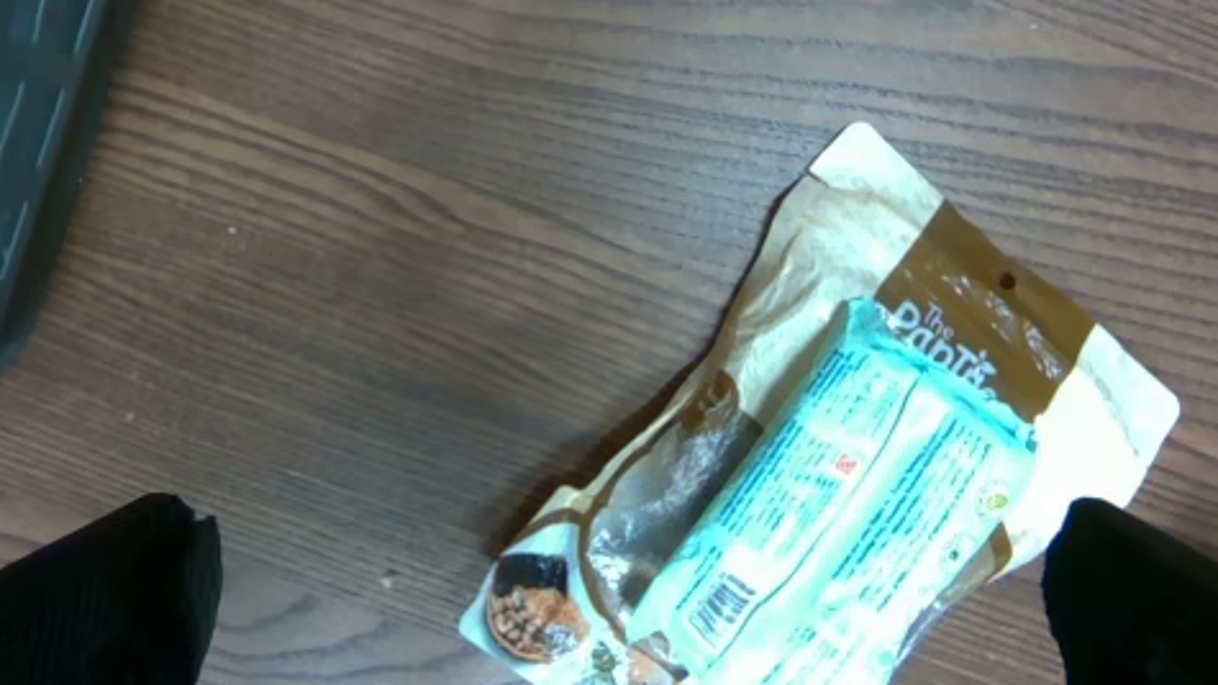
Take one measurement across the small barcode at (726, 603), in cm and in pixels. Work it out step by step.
Actual size ≈ 2.1 cm
Edge pixels: (702, 637), (741, 583)
Size in the image = √((741 − 702)² + (637 − 583)²) = 67 px
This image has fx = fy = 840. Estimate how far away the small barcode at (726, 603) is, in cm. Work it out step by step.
Distance = focal length × actual size ÷ size in the image = 840 × 2.1 ÷ 67 = 26.3 cm
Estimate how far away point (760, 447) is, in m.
0.260
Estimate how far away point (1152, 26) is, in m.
0.298
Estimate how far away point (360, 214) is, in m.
0.298
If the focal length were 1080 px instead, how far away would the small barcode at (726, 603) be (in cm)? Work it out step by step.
Distance = focal length × actual size ÷ size in the image = 1080 × 2.1 ÷ 67 = 33.9 cm
